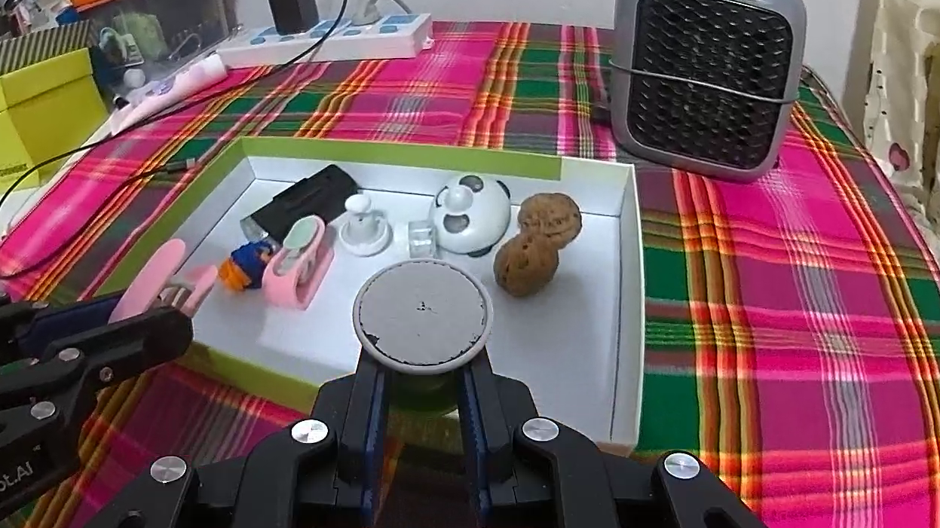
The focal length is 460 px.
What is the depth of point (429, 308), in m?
0.109
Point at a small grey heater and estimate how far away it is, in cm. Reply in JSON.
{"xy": [711, 34], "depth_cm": 19.6}
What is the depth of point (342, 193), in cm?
25.7
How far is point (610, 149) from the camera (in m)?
0.280
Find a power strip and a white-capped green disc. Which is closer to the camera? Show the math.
Power strip: pixel (397, 38), depth ≈ 42.7 cm
White-capped green disc: pixel (422, 316), depth ≈ 10.8 cm
Comparison: 10.8 < 42.7
Answer: white-capped green disc
